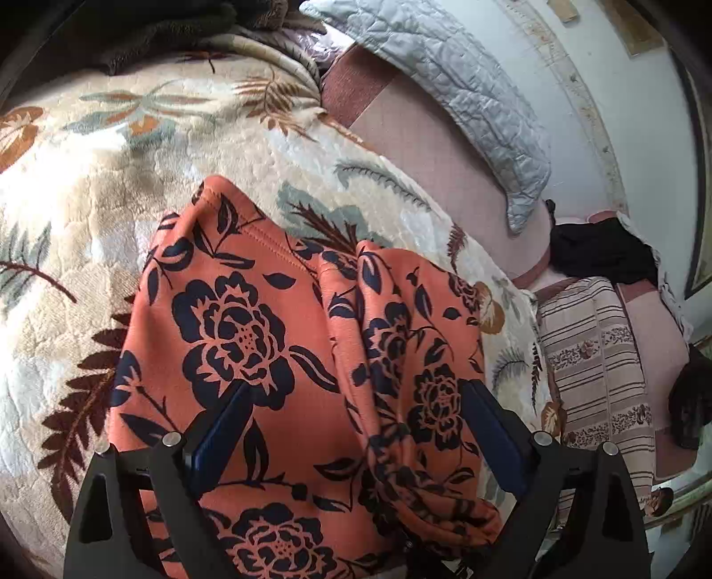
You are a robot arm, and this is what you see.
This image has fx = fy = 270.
Q1. Locate a stitched hem with one point. Don't guess: give "missing" if it isn't shown.
A1. (x=271, y=240)

Q2. Would the spot at pixel (x=421, y=531) be more than 300 mm from the camera in this shot?
A2. no

Q3. Does the photo show a grey quilted pillow?
A3. yes

